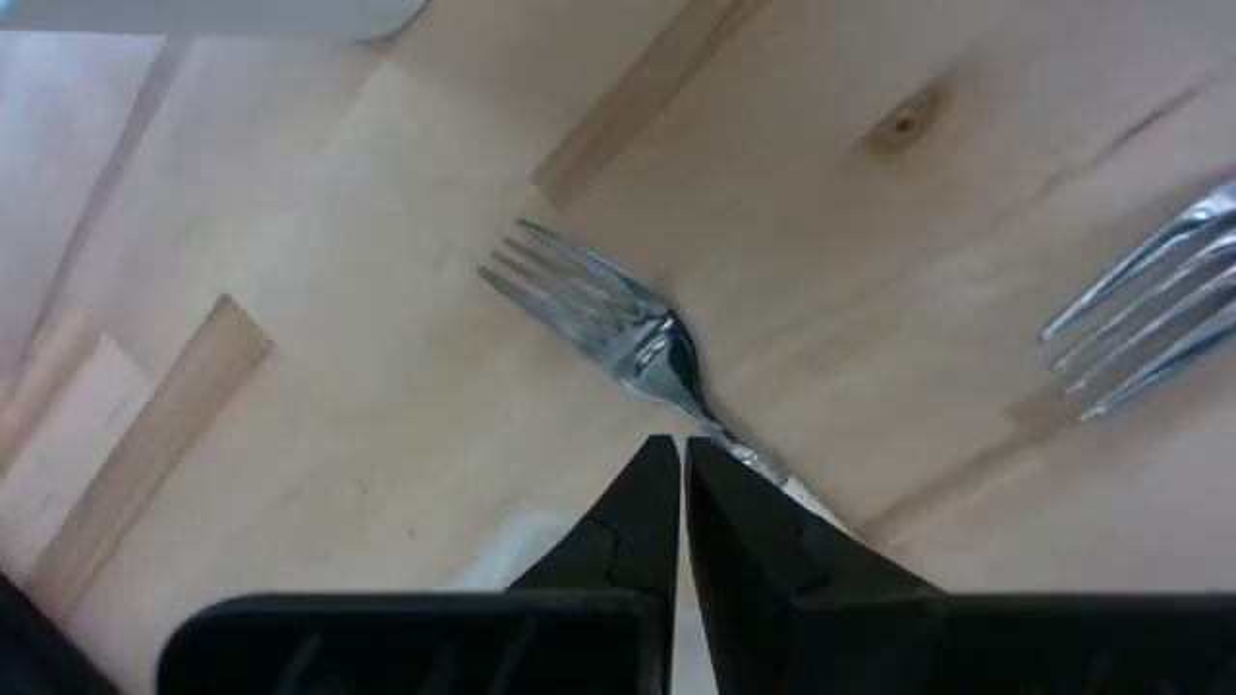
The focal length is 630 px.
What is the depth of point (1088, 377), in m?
0.127
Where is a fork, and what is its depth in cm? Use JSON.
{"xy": [1200, 228], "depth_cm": 11.4}
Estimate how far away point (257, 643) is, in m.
0.035
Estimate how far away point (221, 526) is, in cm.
21.2
